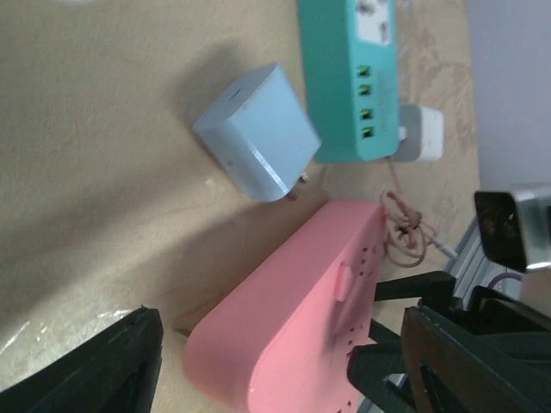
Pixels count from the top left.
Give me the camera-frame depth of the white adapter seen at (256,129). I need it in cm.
Roughly 13.1 centimetres.
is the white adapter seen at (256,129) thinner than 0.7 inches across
no
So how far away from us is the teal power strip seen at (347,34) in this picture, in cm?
16.4 centimetres.
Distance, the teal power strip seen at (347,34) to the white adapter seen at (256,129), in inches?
Close to 3.0 inches.
